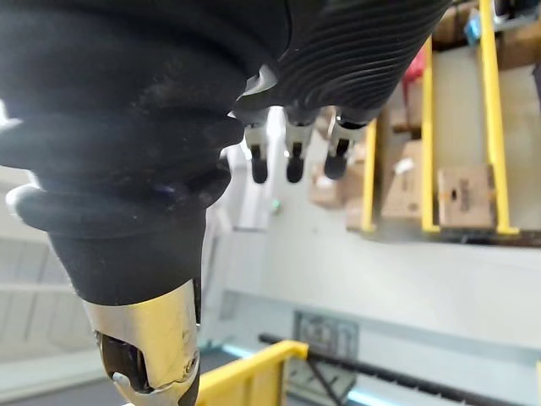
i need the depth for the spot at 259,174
I'd say 0.187 metres.
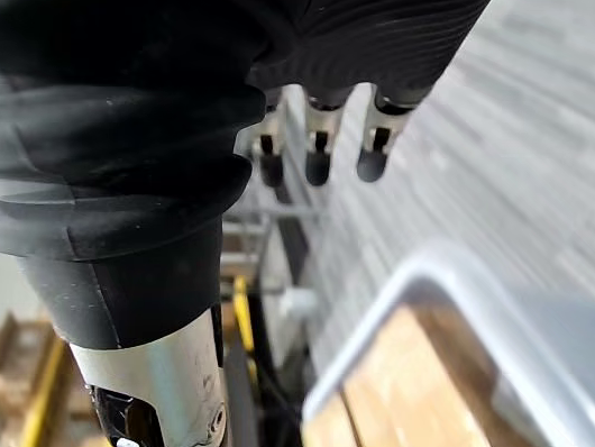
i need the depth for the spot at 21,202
I'd say 0.056 metres.
